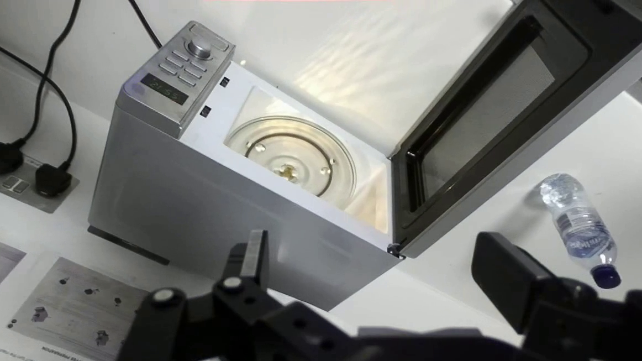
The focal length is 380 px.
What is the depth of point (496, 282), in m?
0.145
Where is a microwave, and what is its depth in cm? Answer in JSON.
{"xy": [227, 163], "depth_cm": 48.3}
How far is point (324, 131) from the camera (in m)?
0.666
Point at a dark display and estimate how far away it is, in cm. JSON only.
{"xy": [164, 89], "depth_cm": 46.8}
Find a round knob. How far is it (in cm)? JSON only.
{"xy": [198, 46], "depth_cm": 54.0}
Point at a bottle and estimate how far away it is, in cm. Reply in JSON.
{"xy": [591, 247], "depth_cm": 60.7}
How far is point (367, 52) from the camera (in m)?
0.607
